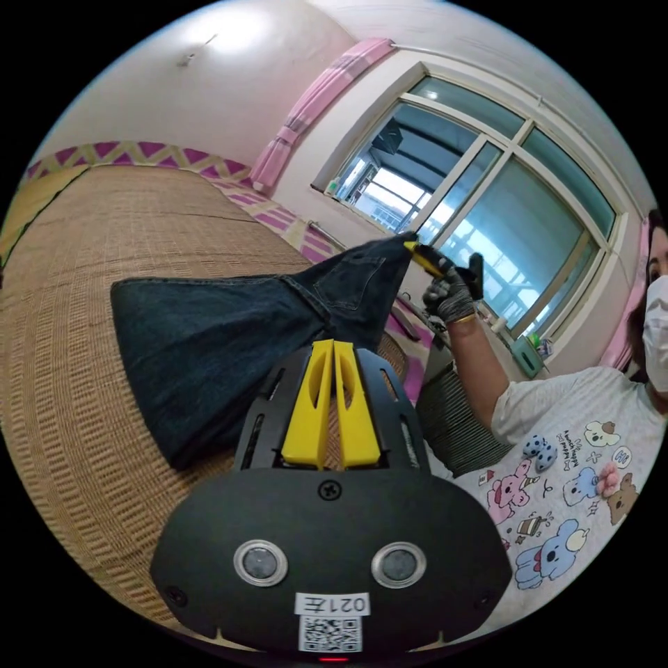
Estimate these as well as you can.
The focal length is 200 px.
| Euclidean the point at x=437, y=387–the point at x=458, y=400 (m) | 0.2 |
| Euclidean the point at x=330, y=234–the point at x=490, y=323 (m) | 1.4 |
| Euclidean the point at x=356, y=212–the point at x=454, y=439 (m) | 1.9 |
